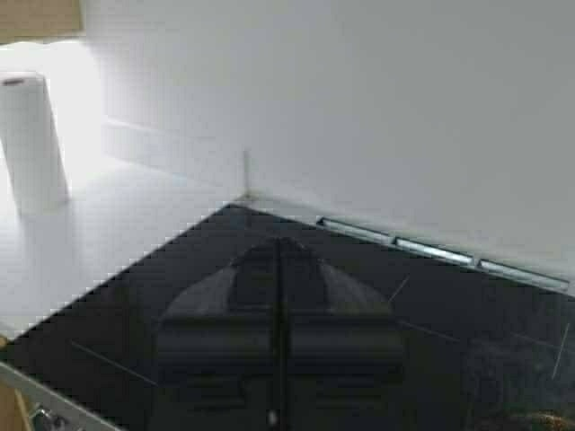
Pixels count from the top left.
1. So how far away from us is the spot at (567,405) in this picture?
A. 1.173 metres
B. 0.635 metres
B.
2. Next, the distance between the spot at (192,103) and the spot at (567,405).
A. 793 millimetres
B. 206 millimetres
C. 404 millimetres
A.
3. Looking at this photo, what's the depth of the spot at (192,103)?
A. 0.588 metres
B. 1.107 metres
B.
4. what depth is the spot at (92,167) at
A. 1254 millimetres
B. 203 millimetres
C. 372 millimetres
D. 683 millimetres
A.
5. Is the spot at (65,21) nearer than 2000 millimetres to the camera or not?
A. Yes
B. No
A.
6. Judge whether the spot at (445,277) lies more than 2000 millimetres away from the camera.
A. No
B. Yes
A.
